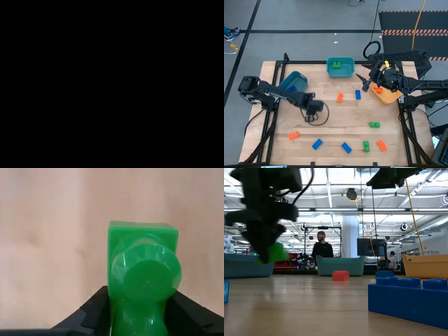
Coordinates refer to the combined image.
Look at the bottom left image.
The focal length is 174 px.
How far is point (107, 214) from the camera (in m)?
0.16
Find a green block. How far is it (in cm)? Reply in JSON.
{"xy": [143, 289], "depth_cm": 7.4}
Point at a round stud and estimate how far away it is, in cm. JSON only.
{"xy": [147, 279], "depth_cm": 7.2}
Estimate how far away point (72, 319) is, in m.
0.07
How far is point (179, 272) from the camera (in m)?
0.08
